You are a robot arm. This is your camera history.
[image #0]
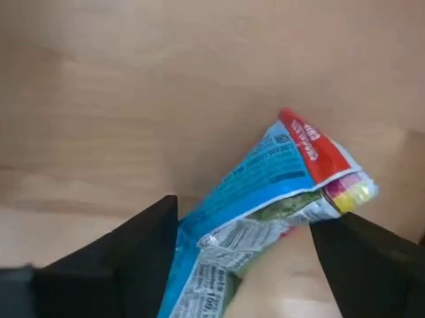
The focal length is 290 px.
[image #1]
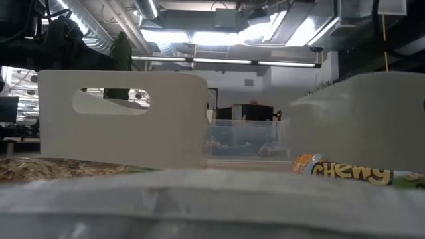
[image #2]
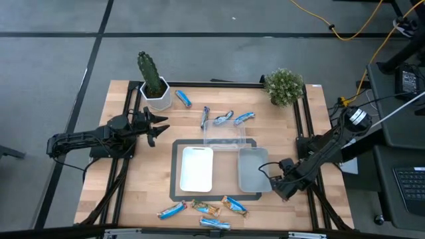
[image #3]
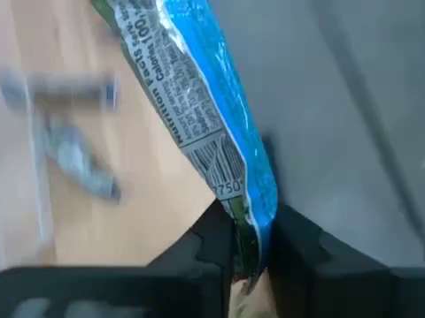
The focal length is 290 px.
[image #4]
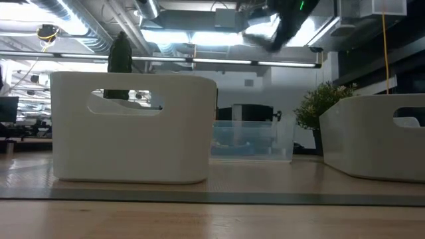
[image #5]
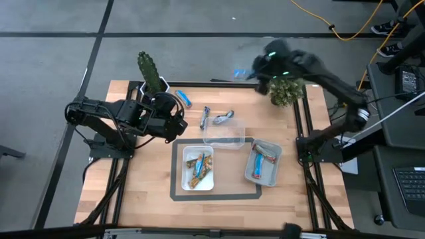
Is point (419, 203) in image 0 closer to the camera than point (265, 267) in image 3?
No
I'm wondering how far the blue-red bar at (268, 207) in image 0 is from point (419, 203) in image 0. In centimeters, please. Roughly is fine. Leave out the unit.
9
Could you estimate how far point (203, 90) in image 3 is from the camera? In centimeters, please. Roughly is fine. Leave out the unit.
8
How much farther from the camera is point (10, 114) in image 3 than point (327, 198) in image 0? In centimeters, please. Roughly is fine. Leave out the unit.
27
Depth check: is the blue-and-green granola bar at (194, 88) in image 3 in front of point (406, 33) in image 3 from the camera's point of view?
Yes
